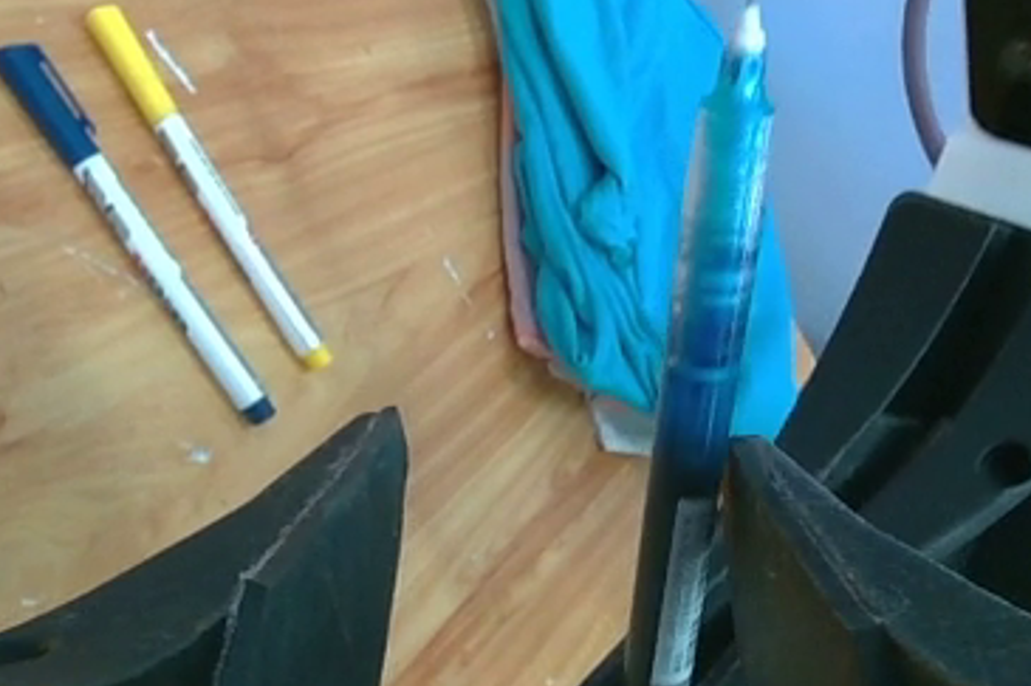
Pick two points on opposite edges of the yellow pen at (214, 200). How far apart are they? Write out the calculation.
True span ≈ 14.1 cm
Opposite edges: (96, 6), (317, 368)
Span in pixels = √((317 - 96)² + (368 - 6)²) = 424 px
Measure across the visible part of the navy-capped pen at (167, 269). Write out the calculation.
True span ≈ 13.9 cm
Opposite edges: (8, 46), (271, 413)
Span in pixels = √((271 - 8)² + (413 - 46)²) = 452 px
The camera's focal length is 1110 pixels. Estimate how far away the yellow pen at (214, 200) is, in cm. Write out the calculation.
Depth = focal length × true span / span in pixels = 1110 × 14.1 / 424 = 36.9 cm
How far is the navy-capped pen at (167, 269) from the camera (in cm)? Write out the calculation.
Depth = focal length × true span / span in pixels = 1110 × 13.9 / 452 = 34.1 cm
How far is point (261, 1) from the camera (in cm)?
44.0
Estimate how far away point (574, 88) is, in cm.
53.4
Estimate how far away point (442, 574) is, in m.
0.409
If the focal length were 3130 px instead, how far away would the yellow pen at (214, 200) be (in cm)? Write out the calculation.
Depth = focal length × true span / span in pixels = 3130 × 14.1 / 424 = 104.1 cm
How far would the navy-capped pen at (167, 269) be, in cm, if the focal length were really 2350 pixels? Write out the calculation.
Depth = focal length × true span / span in pixels = 2350 × 13.9 / 452 = 72.3 cm
